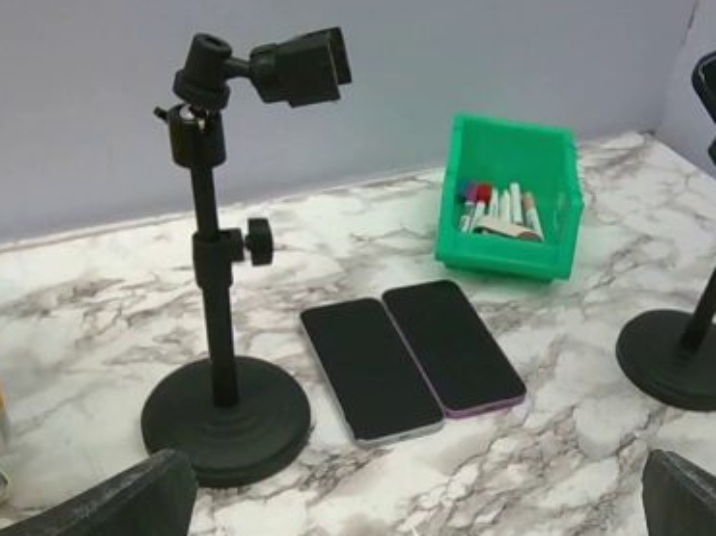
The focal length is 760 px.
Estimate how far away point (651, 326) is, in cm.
64.7
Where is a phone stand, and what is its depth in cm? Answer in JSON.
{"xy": [228, 411], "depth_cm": 50.6}
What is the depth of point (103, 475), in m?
0.479
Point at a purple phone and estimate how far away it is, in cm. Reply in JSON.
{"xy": [473, 378], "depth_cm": 57.9}
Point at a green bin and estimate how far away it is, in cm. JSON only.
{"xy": [498, 153], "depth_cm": 76.6}
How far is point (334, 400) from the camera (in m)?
0.553
